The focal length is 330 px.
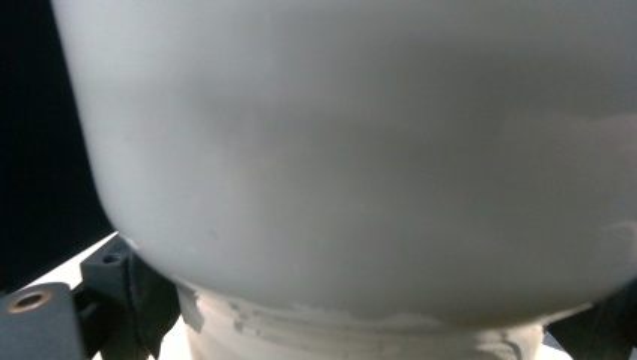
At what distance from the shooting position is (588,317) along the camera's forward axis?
68mm

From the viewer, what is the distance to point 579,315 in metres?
0.069

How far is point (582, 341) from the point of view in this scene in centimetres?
6.7

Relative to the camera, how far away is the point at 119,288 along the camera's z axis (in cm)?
6.5

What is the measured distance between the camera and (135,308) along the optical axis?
66 mm

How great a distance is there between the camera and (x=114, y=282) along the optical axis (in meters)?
0.065

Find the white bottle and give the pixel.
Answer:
(361, 150)

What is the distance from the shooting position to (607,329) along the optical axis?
0.212ft
